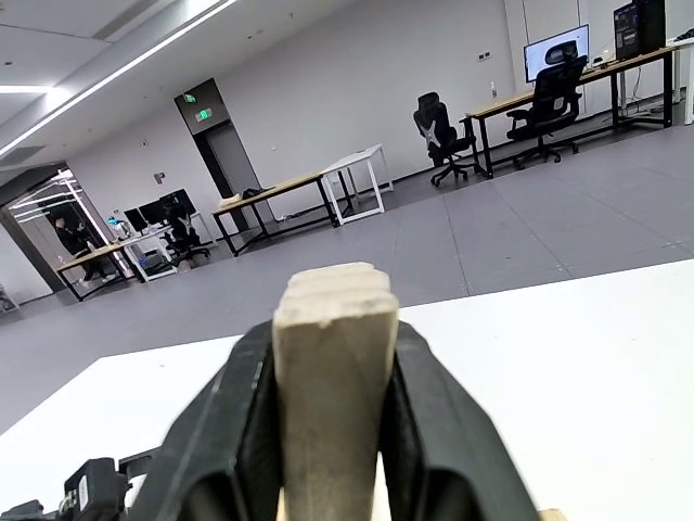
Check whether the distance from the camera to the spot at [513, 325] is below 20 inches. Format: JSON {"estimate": true}
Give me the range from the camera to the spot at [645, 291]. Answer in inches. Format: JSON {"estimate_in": 13.6}
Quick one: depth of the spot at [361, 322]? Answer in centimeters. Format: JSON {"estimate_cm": 6.1}
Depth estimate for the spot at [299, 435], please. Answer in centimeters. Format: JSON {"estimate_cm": 6.9}
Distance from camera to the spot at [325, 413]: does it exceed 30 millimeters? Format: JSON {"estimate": true}
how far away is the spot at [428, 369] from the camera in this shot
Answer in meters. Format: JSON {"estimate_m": 0.066}
